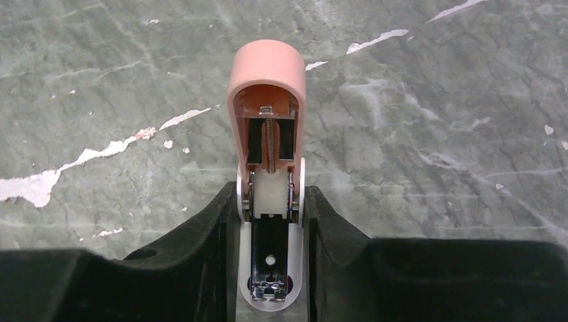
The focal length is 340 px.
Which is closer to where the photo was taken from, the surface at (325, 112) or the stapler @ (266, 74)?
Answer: The stapler @ (266, 74), it seems.
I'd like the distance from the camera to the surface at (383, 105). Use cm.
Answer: 15.4 cm from the camera.
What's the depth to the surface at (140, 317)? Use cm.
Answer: That's 4.8 cm.
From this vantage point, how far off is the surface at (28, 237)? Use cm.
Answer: Maybe 15.6 cm.
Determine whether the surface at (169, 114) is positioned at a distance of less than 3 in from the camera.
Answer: no
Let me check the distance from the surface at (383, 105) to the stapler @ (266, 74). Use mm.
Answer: Roughly 78 mm in a straight line.
